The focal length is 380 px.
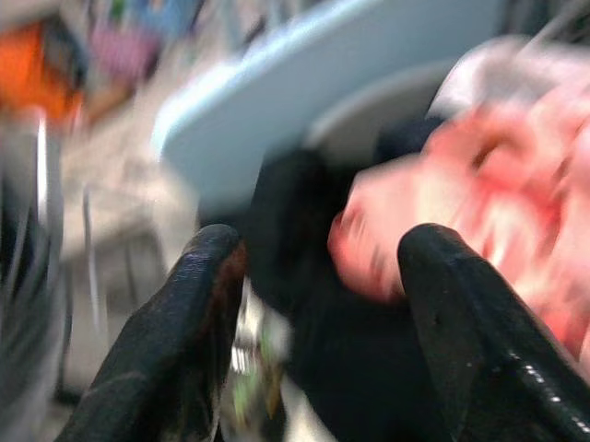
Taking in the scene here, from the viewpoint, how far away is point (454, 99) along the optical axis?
290 mm

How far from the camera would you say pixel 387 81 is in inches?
12.46

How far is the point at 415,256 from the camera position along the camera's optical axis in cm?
9.3

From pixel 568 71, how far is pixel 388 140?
5.44 inches

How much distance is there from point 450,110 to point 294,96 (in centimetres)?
12.5

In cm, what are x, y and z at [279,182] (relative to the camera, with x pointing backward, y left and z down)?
(-27.5, 1.3, -2.8)

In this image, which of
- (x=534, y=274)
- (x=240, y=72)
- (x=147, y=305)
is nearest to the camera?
(x=147, y=305)

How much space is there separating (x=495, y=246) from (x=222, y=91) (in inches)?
8.25

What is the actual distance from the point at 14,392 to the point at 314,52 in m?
0.30

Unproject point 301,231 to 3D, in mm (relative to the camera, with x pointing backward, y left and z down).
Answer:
(-252, -3, 8)

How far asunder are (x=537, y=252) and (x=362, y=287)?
92 mm

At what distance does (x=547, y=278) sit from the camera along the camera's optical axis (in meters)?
0.18

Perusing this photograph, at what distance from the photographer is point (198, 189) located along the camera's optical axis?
0.31 meters

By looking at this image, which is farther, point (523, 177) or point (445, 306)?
point (523, 177)

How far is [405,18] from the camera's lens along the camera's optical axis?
12.55 inches

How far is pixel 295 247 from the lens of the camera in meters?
0.24

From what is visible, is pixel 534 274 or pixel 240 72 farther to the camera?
pixel 240 72

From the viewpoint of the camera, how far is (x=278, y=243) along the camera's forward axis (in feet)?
0.79

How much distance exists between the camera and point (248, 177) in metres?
0.32

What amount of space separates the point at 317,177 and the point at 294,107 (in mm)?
65

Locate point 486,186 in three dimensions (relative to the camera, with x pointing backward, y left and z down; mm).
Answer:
(-211, -107, -19)

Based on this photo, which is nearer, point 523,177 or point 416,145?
point 523,177

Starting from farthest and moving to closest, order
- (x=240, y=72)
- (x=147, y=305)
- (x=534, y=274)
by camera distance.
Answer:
(x=240, y=72)
(x=534, y=274)
(x=147, y=305)
